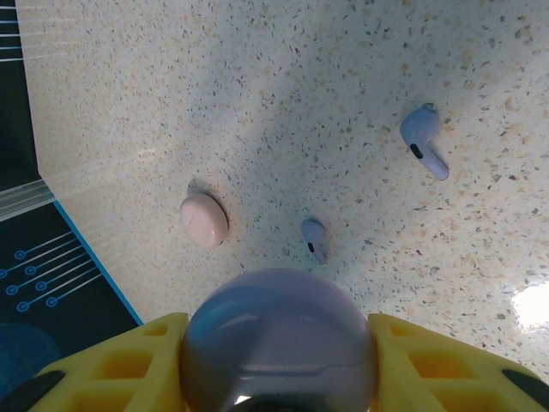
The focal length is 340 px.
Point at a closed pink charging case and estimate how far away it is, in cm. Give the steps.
Location: (204, 220)
Endpoints: (184, 200), (224, 240)
Size in the image = sqrt((224 - 184)**2 + (240 - 200)**2) = 57 px
Actual size ~ 4.8 cm
Depth = focal length * actual size / size in the image = 340 * 4.8 / 57 = 28.6 cm
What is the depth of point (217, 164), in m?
0.26
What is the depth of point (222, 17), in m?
0.20
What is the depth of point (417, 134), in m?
0.14
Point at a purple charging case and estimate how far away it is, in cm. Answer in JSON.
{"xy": [279, 339], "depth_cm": 7.2}
